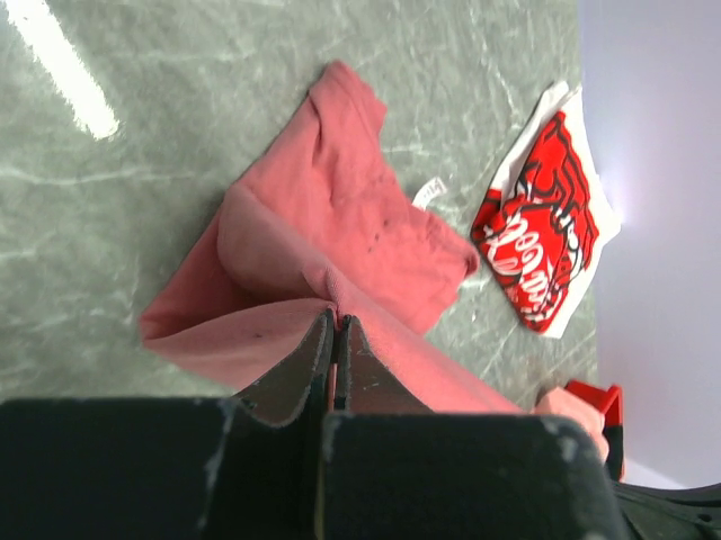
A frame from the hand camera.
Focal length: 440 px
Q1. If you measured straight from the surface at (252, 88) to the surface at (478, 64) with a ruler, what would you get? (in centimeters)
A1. approximately 24.7 cm

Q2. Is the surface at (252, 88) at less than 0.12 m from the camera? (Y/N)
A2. N

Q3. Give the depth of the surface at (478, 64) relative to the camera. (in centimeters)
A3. approximately 43.2 cm

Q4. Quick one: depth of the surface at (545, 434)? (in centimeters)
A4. approximately 3.2 cm

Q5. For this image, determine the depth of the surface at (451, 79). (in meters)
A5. approximately 0.412 m

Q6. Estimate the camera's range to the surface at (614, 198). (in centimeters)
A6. approximately 63.0 cm

